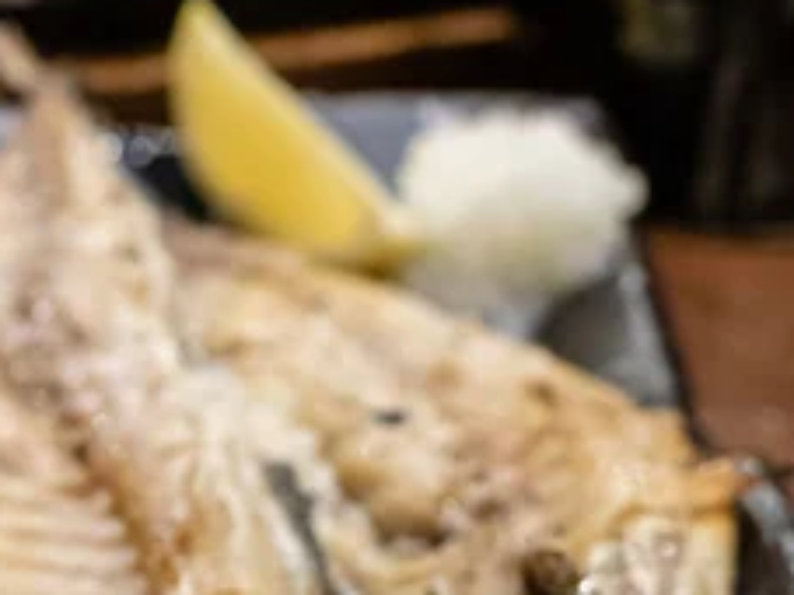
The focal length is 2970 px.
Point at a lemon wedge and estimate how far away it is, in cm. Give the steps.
Pixel: (274, 152)
Edge pixels: (173, 33), (386, 271)
Size in the image = √((386 − 173)² + (271 − 33)²) = 319 px
Real size ≈ 5.9 cm
Depth = focal length × real size ÷ size in the image = 2970 × 5.9 ÷ 319 = 54.9 cm
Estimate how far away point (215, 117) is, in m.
0.553
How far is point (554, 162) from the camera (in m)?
0.548
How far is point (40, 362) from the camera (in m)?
0.472
